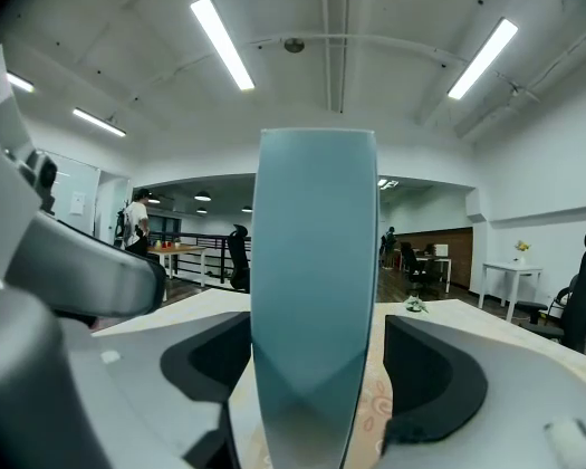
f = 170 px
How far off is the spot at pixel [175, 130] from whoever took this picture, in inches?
approximately 132.3 inches

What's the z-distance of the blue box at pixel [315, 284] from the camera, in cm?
approximately 8.6 centimeters

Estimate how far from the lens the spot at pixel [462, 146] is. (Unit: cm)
approximately 197.3 centimeters

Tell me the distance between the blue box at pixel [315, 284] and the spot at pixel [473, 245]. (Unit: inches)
approximately 155.3 inches

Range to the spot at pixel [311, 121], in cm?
approximately 265.7 centimeters

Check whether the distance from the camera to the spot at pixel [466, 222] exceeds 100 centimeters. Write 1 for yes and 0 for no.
1

